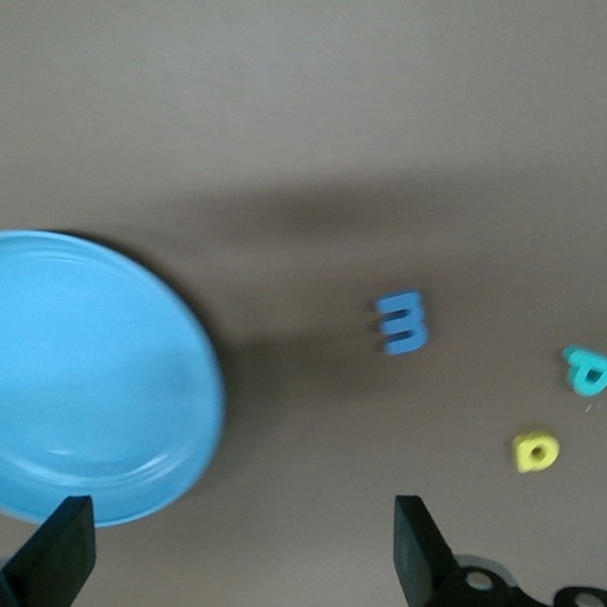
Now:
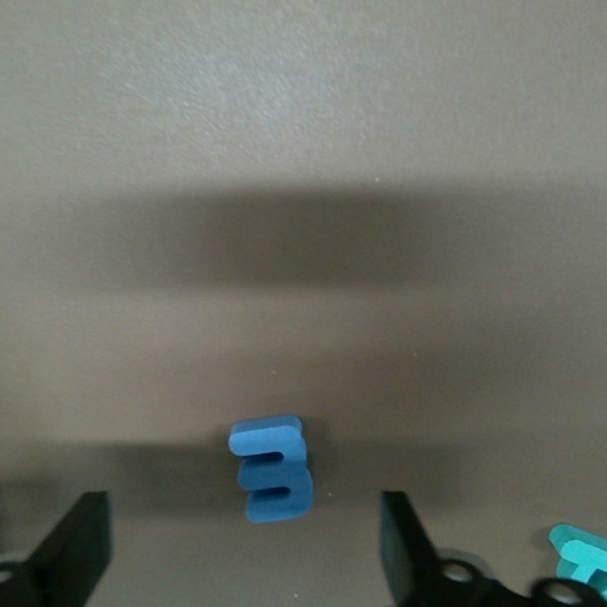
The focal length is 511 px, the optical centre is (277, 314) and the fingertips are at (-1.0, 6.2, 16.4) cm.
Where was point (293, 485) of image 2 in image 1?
[414, 329]
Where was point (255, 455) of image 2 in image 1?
[391, 312]
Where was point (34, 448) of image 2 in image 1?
[260, 334]
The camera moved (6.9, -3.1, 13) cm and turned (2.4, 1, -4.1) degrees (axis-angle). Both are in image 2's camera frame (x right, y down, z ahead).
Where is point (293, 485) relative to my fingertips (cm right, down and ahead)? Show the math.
Same point in image 1: (414, 329)
Lens distortion: small
With the camera's turn undone = (414, 329) rotated by (-2.4, -1, 4.1) degrees = (403, 360)
Disparity in y = 360 − 485 = -125 px
Pixels from centre = 360 − 314 = 46 px
Depth = (focal length × move down − pixels from centre × move ahead) / disparity = (511 × (-3.1) − 46 × 13) / (-125) = (-1584.1 − 598) / (-125) = -2182.1 / (-125) = 17.5 cm
Right of the camera = (x − centre x) × depth / focal length = (293 − 277) × 17.5 / 511 = 0.5 cm
Down from the camera = (y − centre y) × depth / focal length = (485 − 314) × 17.5 / 511 = 5.9 cm
Offset = (right, down, depth) − fingertips = (0.5, 5.9, 17.5) − (-1.0, 6.2, 16.4) = (1.5, -0.3, 1.1) cm
If I closed now, would that point be between the fingertips? maybe
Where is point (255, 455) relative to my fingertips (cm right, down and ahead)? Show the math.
Same point in image 1: (391, 312)
Lens distortion: small
With the camera's turn undone = (391, 312) rotated by (-2.4, -1, 4.1) degrees = (381, 341)
Disparity in x = 381 − 255 = 126 px
Pixels from centre = 381 − 277 = 104 px
Depth = (focal length × move right − pixels from centre × move ahead) / disparity = (511 × 6.9 − 104 × 13) / 126 = (3525.9 − 1352) / 126 = 2173.9 / 126 = 17.3 cm
Right of the camera = (x − centre x) × depth / focal length = (255 − 277) × 17.3 / 511 = -0.7 cm
Down from the camera = (y − centre y) × depth / focal length = (455 − 314) × 17.3 / 511 = 4.8 cm
Offset = (right, down, depth) − fingertips = (-0.7, 4.8, 17.3) − (-1.0, 6.2, 16.4) = (0.3, -1.4, 0.9) cm
If I closed now, would that point be between the fingertips? maybe
